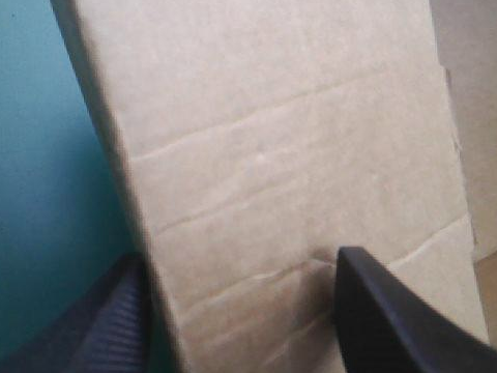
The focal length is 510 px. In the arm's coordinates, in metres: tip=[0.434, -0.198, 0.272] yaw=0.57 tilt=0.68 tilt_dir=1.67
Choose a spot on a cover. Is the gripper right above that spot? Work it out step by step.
Cover: at (288, 136)
Spot straight below the gripper: (244, 286)
Error right in the image ≈ 0.009 m
Error up in the image ≈ 0.035 m
Image right, in the arm's axes = (cos(yaw), sin(yaw)) = (cos(0.57), sin(0.57)) = (0.842, 0.540)
Image up, in the arm's axes = (-sin(yaw), cos(yaw)) = (-0.540, 0.842)
Move = error right × image right + error up × image up = 0.009 × (0.842, 0.540) + 0.035 × (-0.540, 0.842) = (-0.011, 0.034) m
Goal = tip + move = (0.434, -0.198) + (-0.011, 0.034) = (0.423, -0.164) m
Length of the move = √((-0.011)² + 0.034²) = 0.036 m
Lined up (within 0.02 m)? 0.036 ≥ 0.02, so no
